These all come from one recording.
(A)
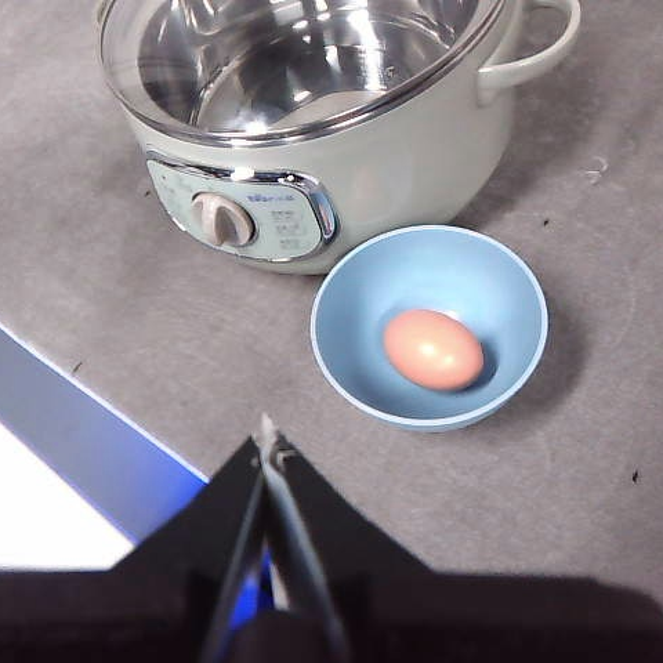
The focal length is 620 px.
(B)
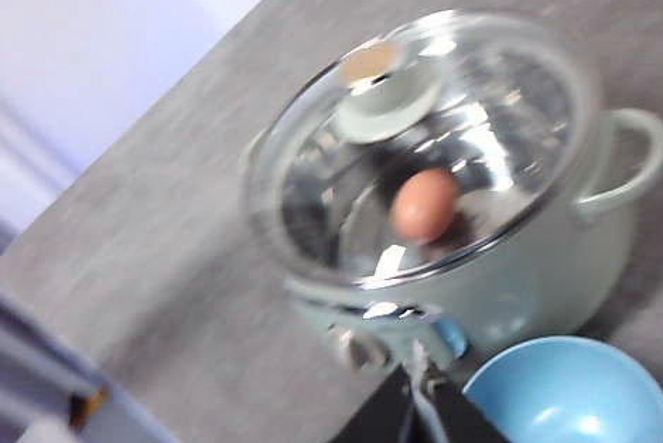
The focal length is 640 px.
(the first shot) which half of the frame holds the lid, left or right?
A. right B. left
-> B. left
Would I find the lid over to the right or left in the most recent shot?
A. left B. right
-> B. right
